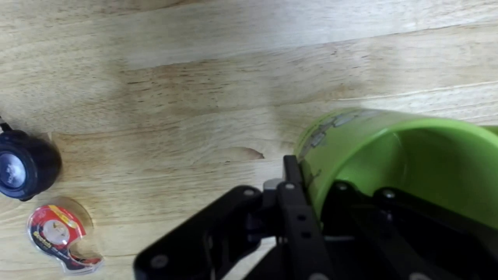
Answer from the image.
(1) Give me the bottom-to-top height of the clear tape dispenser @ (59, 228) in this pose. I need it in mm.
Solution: I'd say 18 mm.
